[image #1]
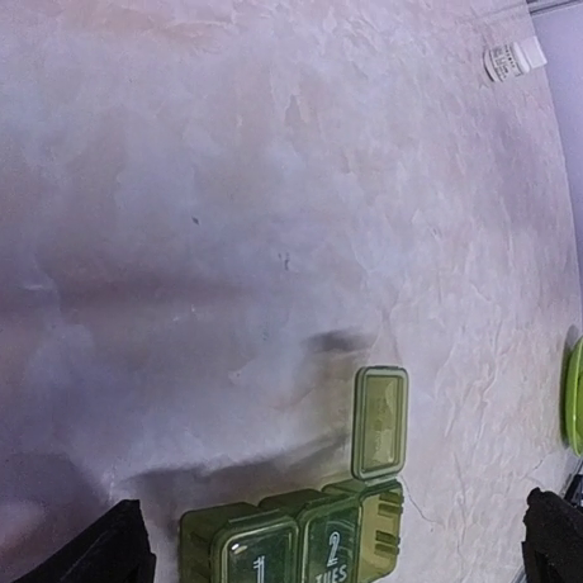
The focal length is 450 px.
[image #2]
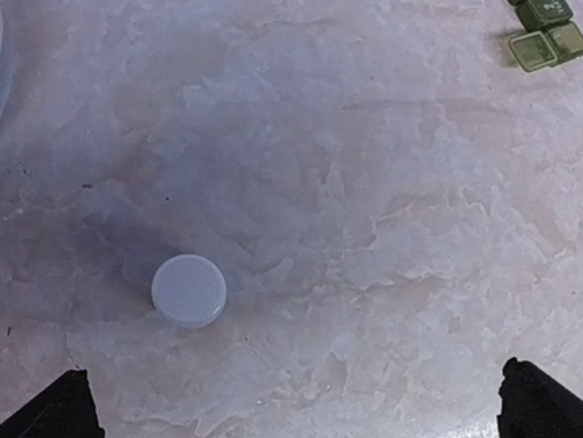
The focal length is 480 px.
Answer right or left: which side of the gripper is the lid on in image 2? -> Left.
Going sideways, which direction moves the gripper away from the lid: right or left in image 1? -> Left.
